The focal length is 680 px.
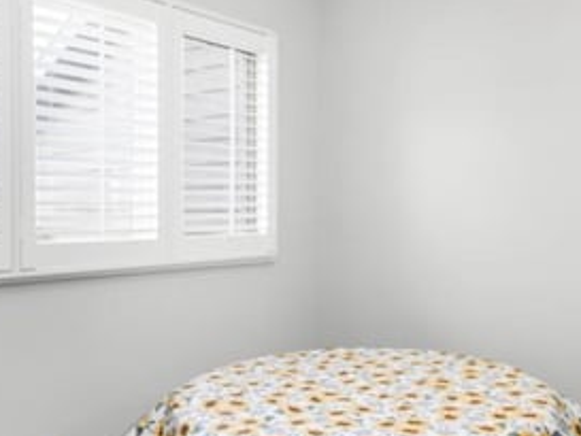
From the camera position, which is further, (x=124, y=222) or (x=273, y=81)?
(x=273, y=81)

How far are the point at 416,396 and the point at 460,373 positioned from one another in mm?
281

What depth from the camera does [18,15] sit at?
2.21m

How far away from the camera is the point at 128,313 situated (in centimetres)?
254

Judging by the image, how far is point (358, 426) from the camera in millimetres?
1569

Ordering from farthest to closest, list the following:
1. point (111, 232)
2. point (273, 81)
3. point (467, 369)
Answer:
point (273, 81) > point (111, 232) > point (467, 369)

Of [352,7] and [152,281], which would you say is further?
[352,7]

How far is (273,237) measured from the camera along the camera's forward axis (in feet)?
10.2

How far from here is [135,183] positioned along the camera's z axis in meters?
2.54

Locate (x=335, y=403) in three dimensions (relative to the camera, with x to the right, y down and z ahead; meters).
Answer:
(0.12, 0.49, 1.76)

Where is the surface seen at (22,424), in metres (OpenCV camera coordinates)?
(-0.86, 0.67, 2.23)

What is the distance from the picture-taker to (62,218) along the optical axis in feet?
7.62

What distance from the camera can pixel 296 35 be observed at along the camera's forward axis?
3.26 meters

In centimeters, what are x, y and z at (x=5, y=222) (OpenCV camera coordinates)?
(-87, 2, 217)

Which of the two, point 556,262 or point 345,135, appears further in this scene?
point 345,135

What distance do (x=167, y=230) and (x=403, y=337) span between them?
1.17 metres

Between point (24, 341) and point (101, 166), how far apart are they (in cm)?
64

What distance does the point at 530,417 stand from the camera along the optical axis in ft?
5.19

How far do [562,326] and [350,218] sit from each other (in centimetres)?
112

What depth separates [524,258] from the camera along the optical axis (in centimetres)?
266

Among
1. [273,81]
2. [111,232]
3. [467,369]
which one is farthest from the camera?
[273,81]

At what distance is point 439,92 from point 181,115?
3.63 feet

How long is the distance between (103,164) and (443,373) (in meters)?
1.36
